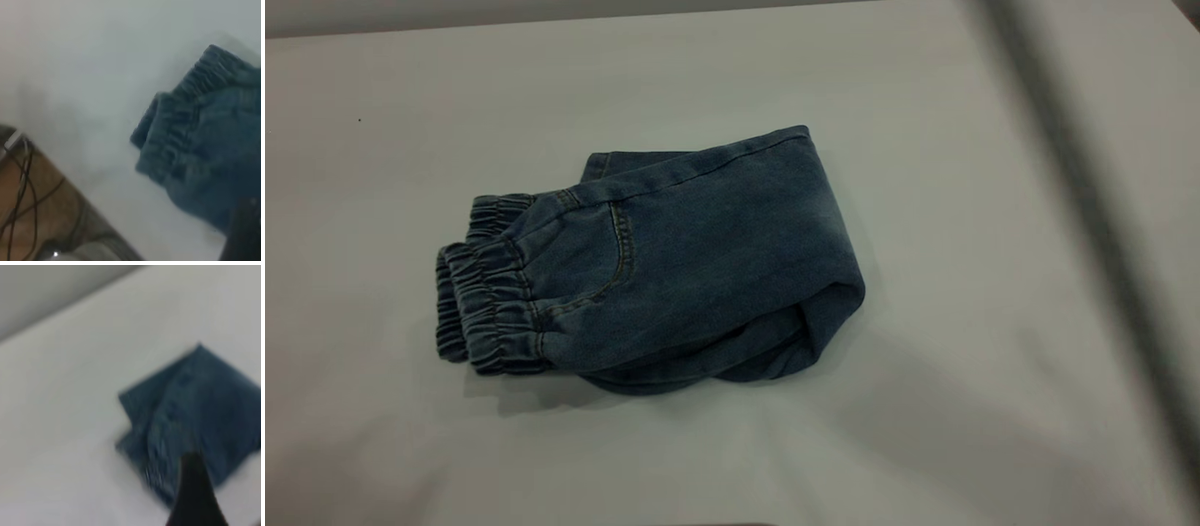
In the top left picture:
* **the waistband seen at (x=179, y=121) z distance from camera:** 48.9 centimetres
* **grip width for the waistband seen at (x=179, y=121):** 5.0 centimetres
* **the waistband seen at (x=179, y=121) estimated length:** 9.6 centimetres
